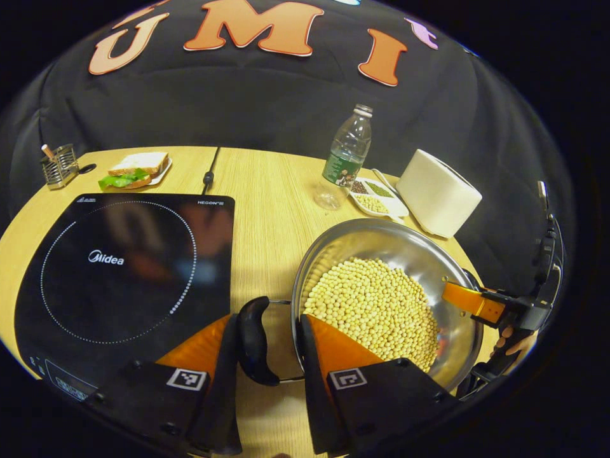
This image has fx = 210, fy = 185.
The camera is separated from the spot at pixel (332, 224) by fourteen inches.
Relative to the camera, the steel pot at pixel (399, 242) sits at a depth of eleven inches.
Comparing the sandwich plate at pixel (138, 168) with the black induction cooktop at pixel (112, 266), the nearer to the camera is the black induction cooktop.
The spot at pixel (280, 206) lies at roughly fourteen inches from the camera.
